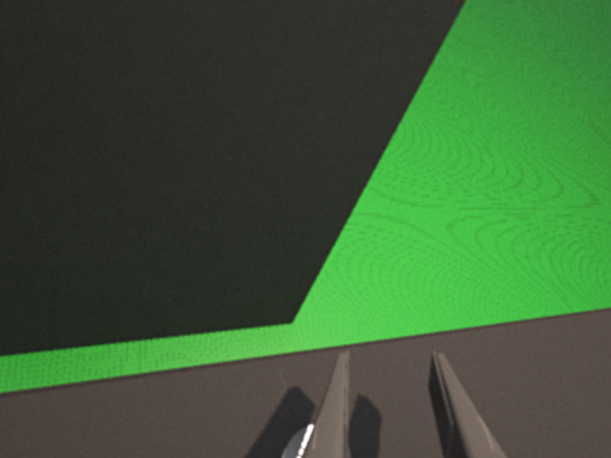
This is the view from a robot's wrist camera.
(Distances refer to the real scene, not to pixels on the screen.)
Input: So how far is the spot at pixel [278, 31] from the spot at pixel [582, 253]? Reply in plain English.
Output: approx 51.8 inches
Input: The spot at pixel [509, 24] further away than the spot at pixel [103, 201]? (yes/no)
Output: yes
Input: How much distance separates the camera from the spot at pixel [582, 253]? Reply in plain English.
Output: Approximately 48.4 inches.
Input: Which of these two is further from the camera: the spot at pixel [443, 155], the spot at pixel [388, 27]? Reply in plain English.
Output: Probably the spot at pixel [443, 155].
